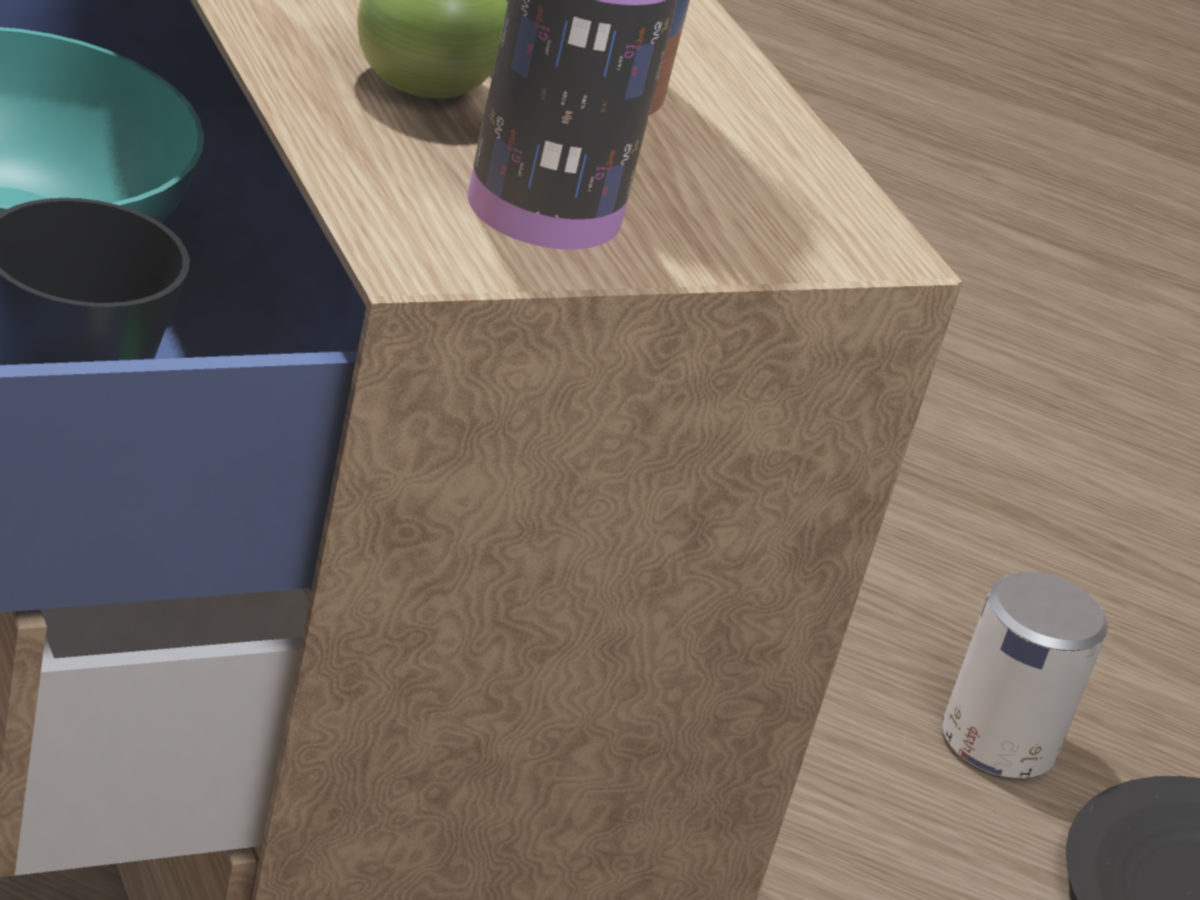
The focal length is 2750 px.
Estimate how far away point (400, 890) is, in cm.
131.1
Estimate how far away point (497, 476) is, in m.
1.177
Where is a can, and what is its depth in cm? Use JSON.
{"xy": [1024, 675], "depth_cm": 163.8}
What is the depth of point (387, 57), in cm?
122.3
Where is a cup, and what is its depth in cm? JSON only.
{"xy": [85, 270], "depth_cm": 127.2}
